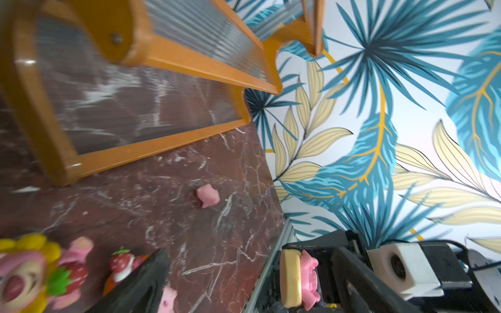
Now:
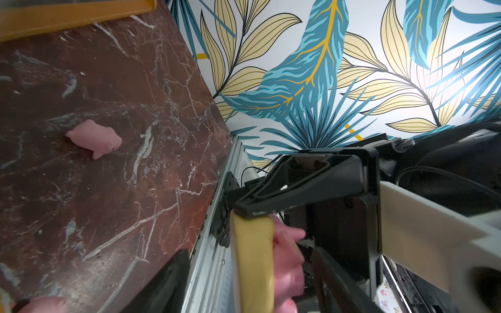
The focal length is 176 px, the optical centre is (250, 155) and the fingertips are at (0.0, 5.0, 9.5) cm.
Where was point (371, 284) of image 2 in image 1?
out of view
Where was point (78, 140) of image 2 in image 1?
[200, 194]
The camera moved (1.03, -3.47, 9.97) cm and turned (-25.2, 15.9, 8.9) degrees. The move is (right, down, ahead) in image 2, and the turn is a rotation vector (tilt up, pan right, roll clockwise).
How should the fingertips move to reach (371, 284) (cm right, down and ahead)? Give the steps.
Same point in image 1: out of view, so can't triangulate
Depth by eye ≈ 12.0 cm
Right of the camera ≈ 8.3 cm
Down from the camera ≈ 8.3 cm
Offset = (right, down, depth) - fingertips = (8.3, 8.3, 12.0) - (0.0, 5.0, 9.5) = (8.3, 3.3, 2.5) cm
Would closing now pinch that exact spot? no
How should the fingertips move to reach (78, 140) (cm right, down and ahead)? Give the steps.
Same point in image 1: (200, 194)
Lens distortion: small
With the camera's turn undone = (200, 194) rotated by (25.2, -15.9, -8.9) degrees = (143, 128)
Parallax in x = 143 - 78 = 65 px
Pixels from centre = 143 - 250 = -107 px
Depth = (focal length × move right - pixels from centre × move ahead) / parallax = (176 × 1.03 - (-107) × 9.97) / 65 = (181.28 - (-1066.79)) / 65 = 1248.07 / 65 = 19.2 cm
Right of the camera = (x - centre x) × depth / focal length = (78 - 250) × 19.2 / 176 = -18.8 cm
Down from the camera = (y - centre y) × depth / focal length = (140 - 155) × 19.2 / 176 = -1.6 cm
Offset = (right, down, depth) - fingertips = (-18.8, -1.6, 19.2) - (0.0, 5.0, 9.5) = (-18.8, -6.6, 9.7) cm
Would closing now pinch that exact spot? no
